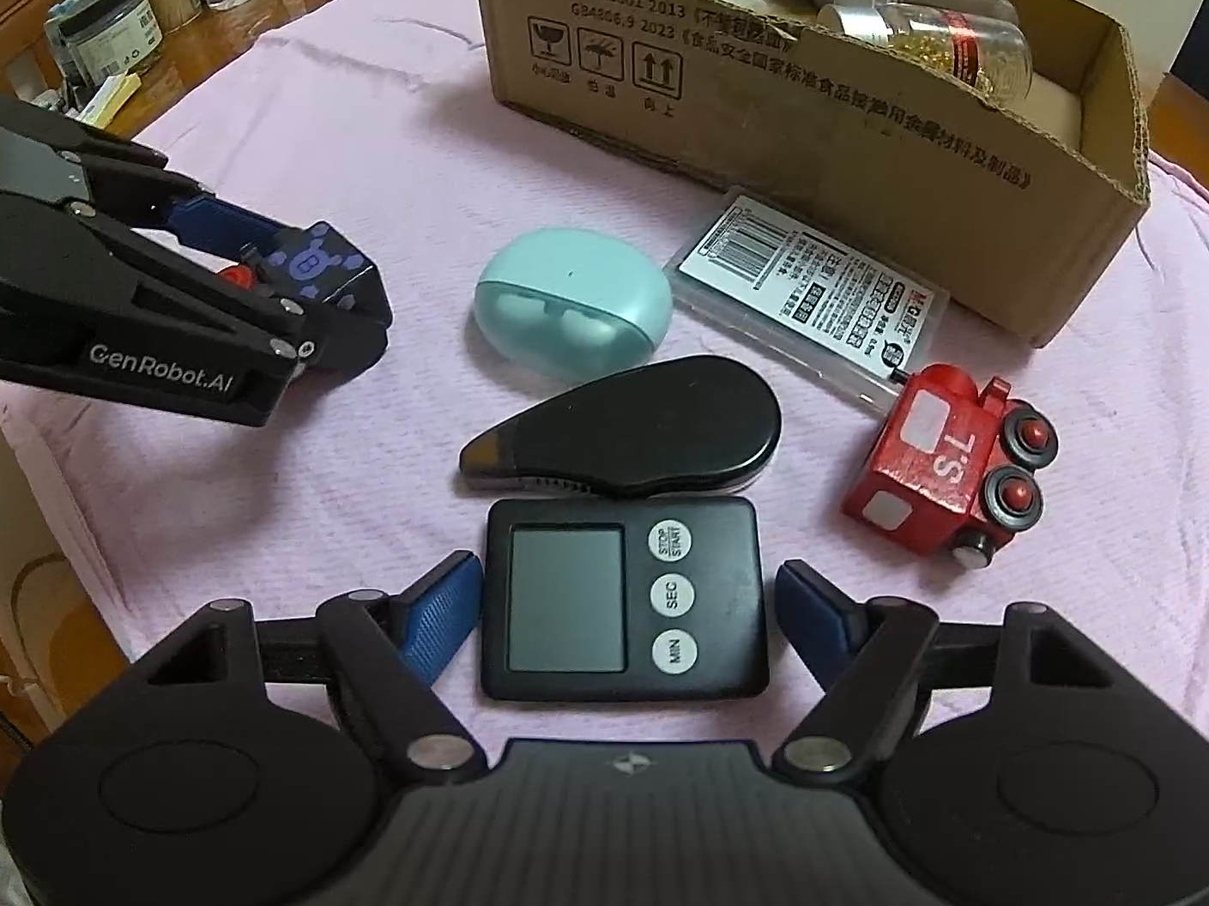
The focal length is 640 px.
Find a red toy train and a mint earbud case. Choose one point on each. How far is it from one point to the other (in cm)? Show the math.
Red toy train: pixel (952, 471), depth ≈ 14.5 cm
Mint earbud case: pixel (571, 304), depth ≈ 17.5 cm
Gap in the image plane ≈ 10.7 cm
Depth gap = 17.5 - 14.5 = 3.0 cm
Distance = √(gap in the image plane² + depth gap²) = √(10.7² + 3.0²) = 11.1 cm
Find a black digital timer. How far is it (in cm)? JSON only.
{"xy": [621, 599], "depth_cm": 14.8}
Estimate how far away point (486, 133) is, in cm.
24.4
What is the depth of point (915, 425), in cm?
15.2
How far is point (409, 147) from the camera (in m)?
0.241
